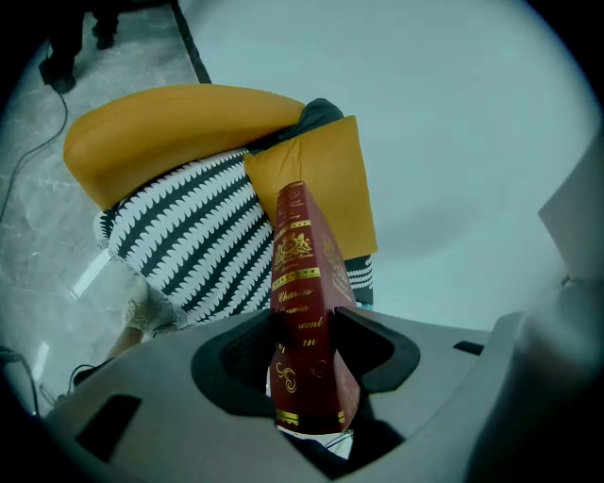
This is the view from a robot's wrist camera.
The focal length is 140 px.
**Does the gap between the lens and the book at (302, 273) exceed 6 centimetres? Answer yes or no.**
yes

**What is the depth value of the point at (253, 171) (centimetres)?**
approximately 34.6 centimetres

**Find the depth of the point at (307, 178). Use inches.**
approximately 13.2 inches

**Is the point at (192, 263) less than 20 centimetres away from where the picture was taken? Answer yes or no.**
no

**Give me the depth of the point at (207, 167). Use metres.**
approximately 0.282 metres

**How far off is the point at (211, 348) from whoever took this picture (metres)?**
approximately 0.039 metres

